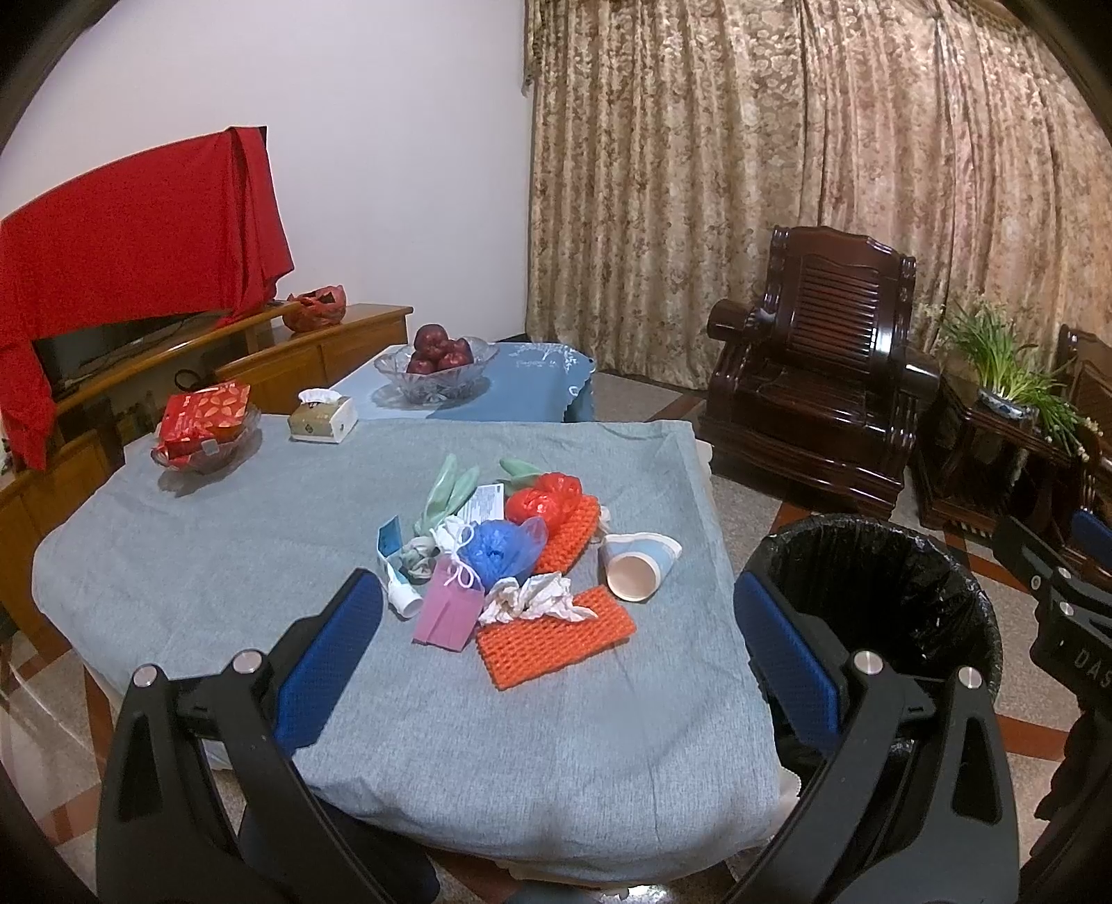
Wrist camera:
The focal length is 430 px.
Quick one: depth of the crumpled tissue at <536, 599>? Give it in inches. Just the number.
14.6
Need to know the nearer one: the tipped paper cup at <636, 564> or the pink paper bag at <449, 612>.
pink paper bag
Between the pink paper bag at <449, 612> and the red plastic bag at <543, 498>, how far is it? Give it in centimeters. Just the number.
14.5
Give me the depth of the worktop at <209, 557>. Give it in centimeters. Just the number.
42.5
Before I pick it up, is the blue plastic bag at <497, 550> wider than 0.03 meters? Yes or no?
Yes
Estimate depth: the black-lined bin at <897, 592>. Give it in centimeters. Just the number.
41.7
